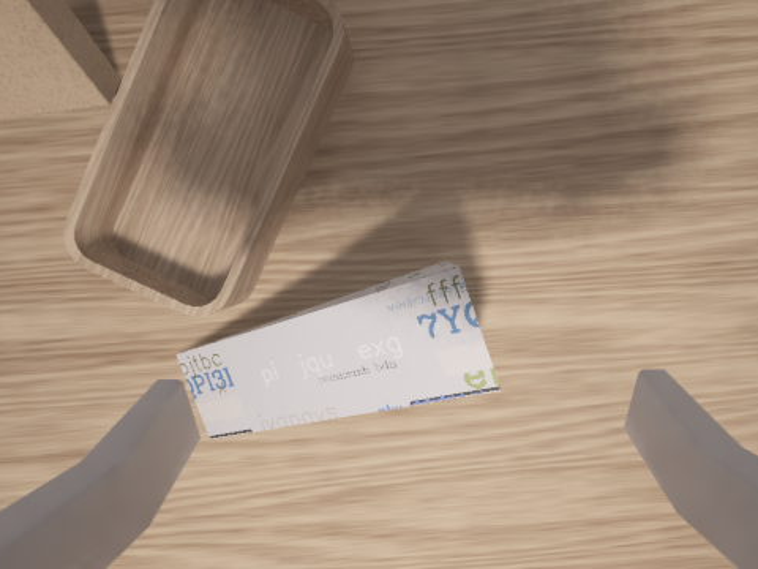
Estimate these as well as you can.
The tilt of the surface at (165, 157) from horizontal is 0 deg.
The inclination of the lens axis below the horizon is 83 deg.
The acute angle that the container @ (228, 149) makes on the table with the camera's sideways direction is 65 deg.
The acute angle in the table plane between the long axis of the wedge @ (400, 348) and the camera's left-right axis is 20 deg.
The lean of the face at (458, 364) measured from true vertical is 67 deg.
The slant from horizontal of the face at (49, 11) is 90 deg.
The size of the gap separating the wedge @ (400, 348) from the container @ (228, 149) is 1.3 centimeters.
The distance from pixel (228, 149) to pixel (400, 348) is 12.4 centimeters.
